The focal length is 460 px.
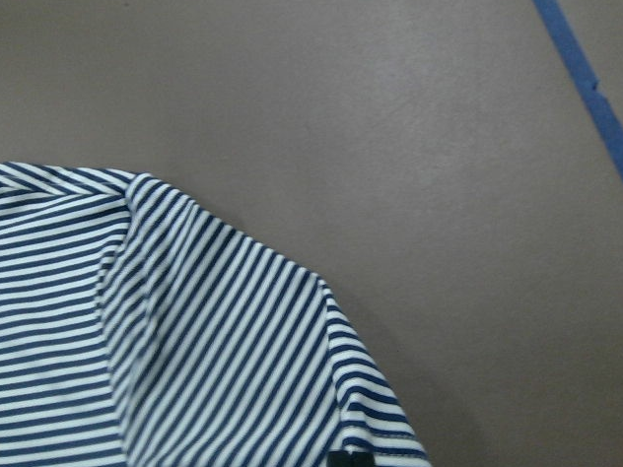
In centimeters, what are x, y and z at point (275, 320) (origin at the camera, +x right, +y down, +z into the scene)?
(-1.7, 4.1, 21.5)

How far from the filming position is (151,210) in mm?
244

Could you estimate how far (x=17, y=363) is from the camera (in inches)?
9.34

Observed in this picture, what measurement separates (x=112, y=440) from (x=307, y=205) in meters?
0.15

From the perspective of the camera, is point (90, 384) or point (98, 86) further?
point (98, 86)

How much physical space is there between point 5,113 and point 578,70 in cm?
35.5

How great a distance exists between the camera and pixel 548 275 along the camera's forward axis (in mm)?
206

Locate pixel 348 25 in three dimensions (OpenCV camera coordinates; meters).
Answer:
(0.021, -0.121, 0.265)

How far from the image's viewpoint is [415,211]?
22.8cm

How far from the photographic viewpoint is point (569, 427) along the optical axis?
7.45 inches

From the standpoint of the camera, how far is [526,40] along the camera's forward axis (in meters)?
0.24

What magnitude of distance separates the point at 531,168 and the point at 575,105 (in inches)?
1.52

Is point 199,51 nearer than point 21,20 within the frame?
Yes

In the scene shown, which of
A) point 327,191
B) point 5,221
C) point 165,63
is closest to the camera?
point 327,191

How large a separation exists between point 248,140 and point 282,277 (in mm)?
88

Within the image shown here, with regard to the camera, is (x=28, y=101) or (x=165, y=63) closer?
(x=165, y=63)

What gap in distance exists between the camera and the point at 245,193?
0.831 feet

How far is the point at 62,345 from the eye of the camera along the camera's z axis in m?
0.24

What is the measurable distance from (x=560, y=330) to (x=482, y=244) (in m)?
0.05

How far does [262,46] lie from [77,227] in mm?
151

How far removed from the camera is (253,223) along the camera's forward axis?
0.25 m

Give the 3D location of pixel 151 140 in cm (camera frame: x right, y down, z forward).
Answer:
(-9.8, -5.7, 27.8)

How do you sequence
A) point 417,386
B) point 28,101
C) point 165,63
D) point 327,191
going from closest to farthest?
1. point 417,386
2. point 327,191
3. point 165,63
4. point 28,101
